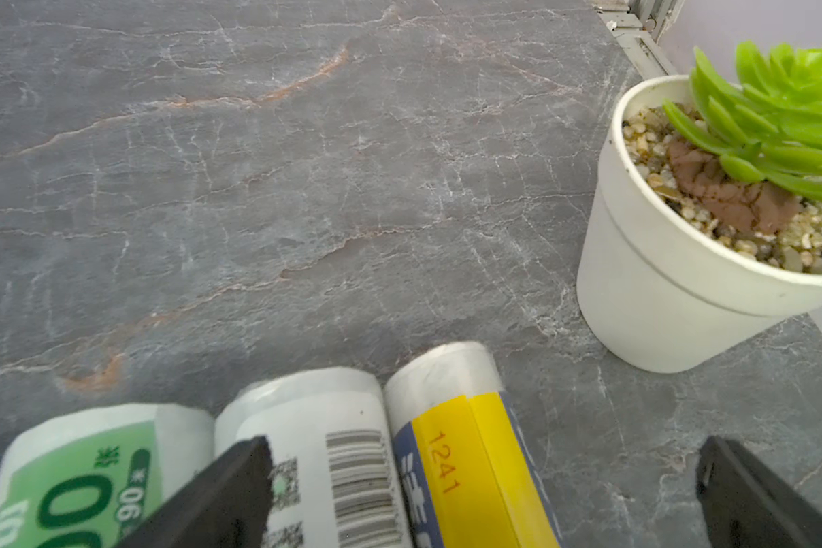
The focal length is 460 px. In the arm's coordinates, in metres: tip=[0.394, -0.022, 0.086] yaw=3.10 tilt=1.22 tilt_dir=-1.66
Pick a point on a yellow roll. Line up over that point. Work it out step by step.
Yellow roll: at (482, 491)
Going straight down, the gripper lands at: (466, 514)
Offset right in the image ≈ 0.005 m
Offset up in the image ≈ 0.005 m
Image right, in the arm's axes = (cos(yaw), sin(yaw)) = (cos(3.10), sin(3.10)) = (-0.999, 0.042)
Image up, in the arm's axes = (-sin(yaw), cos(yaw)) = (-0.042, -0.999)
Move = offset right × image right + offset up × image up = 0.005 × (-0.999, 0.042) + 0.005 × (-0.042, -0.999) = (-0.005, -0.005) m
Goal = tip + move = (0.394, -0.022) + (-0.005, -0.005) = (0.389, -0.027) m
Distance to move = √((-0.005)² + (-0.005)²) = 0.007 m
Lined up already (within 0.02 m)? 0.007 < 0.02, so yes
